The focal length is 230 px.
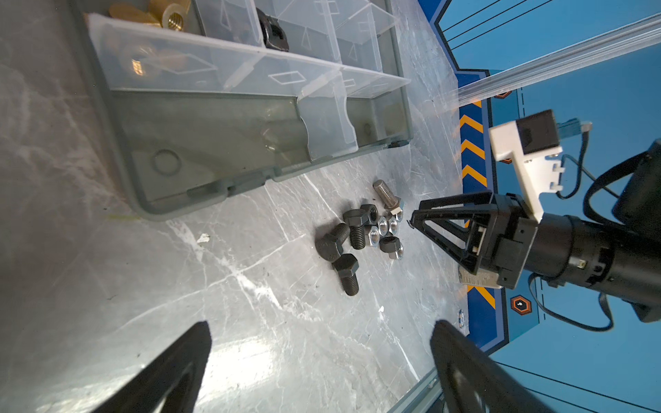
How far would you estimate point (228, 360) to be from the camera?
161 millimetres

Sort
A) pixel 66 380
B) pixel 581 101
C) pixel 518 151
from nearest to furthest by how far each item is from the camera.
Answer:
1. pixel 66 380
2. pixel 518 151
3. pixel 581 101

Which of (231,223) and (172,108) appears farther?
(231,223)

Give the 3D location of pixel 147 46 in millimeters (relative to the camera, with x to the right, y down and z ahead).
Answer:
(-73, -61, 96)

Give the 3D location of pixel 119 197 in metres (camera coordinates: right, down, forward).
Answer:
(-0.109, -0.002, 0.125)

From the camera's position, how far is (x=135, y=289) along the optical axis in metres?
0.127

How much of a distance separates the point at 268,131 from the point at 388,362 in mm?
315

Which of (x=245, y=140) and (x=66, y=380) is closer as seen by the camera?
(x=66, y=380)

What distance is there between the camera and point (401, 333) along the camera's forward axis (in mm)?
345

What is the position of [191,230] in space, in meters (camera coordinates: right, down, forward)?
(-0.084, 0.017, 0.150)

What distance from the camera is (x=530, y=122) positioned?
20.5 cm

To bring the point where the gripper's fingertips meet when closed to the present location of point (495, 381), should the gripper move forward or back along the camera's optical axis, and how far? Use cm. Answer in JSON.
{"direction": "back", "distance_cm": 3.0}

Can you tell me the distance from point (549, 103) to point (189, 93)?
0.891 metres

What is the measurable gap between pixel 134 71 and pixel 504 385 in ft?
0.596

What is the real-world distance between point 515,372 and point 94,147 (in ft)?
2.959

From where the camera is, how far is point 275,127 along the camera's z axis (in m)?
0.201

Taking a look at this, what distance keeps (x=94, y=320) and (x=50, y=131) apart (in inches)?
3.46

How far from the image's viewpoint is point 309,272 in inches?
8.69

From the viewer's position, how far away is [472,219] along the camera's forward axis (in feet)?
0.753

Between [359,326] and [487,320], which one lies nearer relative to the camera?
[359,326]

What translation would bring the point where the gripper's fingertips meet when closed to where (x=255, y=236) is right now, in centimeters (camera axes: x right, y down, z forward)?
(-5.2, -2.6, 8.8)

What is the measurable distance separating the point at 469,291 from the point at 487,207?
0.601 meters

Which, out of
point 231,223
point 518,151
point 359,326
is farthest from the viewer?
point 359,326

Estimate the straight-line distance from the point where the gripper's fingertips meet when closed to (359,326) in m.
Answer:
0.201

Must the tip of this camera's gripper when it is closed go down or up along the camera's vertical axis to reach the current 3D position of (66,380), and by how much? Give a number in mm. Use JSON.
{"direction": "down", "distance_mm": 27}

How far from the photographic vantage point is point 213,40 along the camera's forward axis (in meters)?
0.106

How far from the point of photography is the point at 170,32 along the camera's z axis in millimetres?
94
